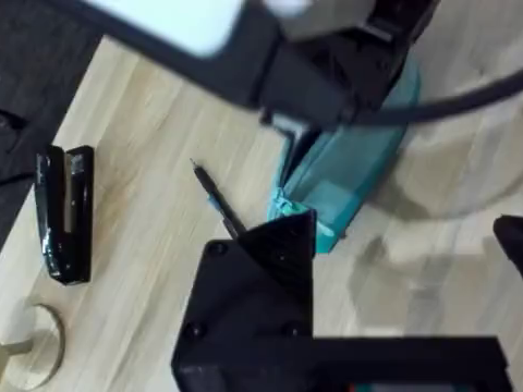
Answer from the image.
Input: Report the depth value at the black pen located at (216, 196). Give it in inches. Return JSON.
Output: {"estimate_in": 18.2}
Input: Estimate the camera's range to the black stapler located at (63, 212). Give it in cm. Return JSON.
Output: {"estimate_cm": 49.9}
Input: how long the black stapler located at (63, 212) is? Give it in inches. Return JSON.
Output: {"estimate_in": 6.6}
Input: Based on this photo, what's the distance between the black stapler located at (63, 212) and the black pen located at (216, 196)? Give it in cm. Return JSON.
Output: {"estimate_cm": 20.5}
